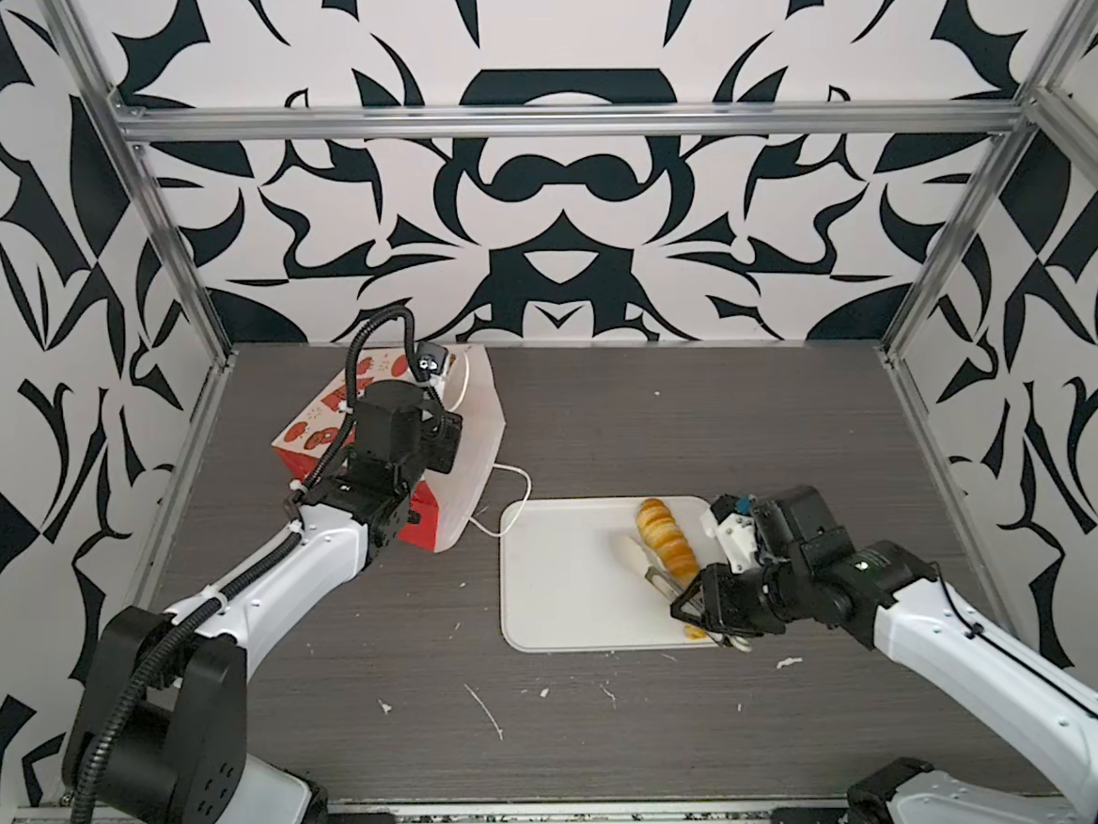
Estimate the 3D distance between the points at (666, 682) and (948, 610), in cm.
40.6
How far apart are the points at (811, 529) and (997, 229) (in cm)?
66.5
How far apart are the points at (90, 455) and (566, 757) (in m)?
0.715
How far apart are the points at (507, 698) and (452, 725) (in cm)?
7.1
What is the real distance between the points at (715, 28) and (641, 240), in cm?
32.1
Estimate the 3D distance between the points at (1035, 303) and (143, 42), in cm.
119.4
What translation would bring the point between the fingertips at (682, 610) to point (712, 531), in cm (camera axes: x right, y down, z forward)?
2.7, -9.5, -2.8
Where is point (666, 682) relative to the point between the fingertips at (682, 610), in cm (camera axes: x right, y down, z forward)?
-0.7, 10.4, 5.9
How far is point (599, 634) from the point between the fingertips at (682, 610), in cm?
13.0
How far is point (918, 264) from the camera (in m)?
1.152
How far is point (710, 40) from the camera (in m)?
0.891
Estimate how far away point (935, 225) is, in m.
1.092
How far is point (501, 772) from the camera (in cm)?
81.1
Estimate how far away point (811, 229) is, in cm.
111.6
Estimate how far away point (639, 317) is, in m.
1.243
